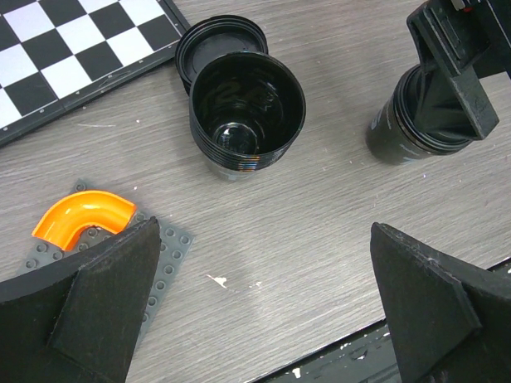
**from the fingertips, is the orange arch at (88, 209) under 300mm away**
yep

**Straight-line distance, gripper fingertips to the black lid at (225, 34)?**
around 290mm

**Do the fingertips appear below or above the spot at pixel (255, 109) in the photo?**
below

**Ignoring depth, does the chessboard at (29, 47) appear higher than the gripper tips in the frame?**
yep

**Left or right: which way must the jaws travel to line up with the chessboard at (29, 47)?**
left

